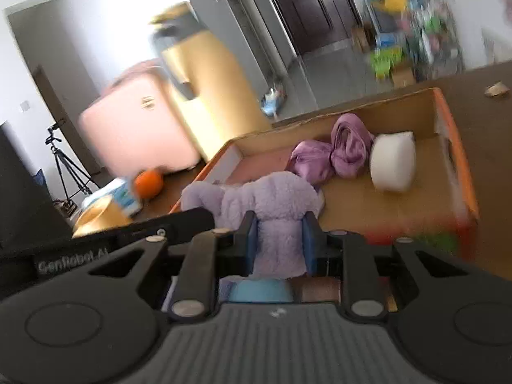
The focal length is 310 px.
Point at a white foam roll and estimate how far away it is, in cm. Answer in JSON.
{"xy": [394, 161], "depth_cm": 30.3}
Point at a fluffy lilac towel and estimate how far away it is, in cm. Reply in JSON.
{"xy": [270, 204], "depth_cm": 14.5}
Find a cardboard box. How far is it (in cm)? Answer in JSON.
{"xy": [459, 163], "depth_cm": 22.5}
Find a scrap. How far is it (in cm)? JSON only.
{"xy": [496, 90], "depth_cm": 39.3}
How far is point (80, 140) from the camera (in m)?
3.826
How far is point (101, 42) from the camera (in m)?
3.003
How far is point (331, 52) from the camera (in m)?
4.439
